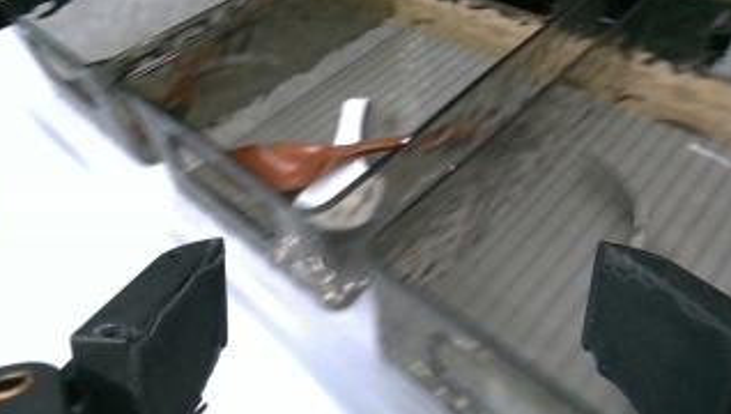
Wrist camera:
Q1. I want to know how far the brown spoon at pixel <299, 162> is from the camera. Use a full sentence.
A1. The estimated depth of the brown spoon at pixel <299, 162> from the camera is 0.288 meters.

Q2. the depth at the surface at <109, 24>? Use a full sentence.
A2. From the viewpoint of this photo, the surface at <109, 24> is 0.418 meters away.

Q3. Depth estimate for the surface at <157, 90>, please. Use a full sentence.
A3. The camera is separated from the surface at <157, 90> by 0.303 meters.

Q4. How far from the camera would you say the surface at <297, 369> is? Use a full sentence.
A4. The surface at <297, 369> is at a depth of 0.229 meters.

